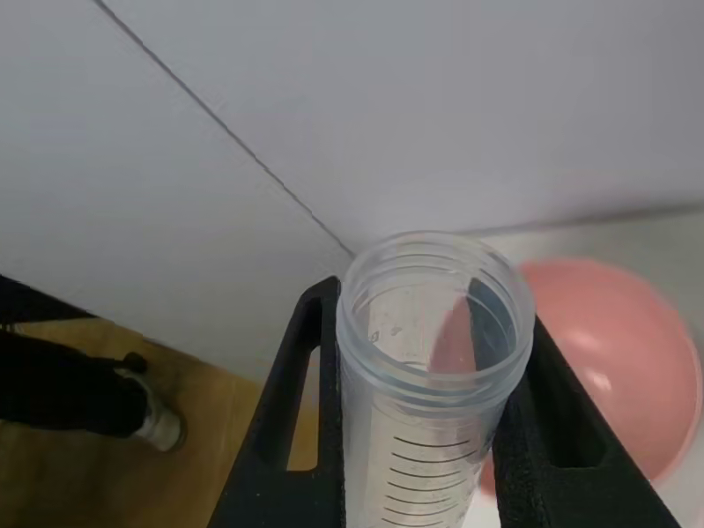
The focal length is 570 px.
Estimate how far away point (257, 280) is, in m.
0.599
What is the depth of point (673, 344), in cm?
30.7
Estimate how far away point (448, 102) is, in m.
0.323
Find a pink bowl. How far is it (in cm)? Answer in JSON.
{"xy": [617, 329], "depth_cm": 35.1}
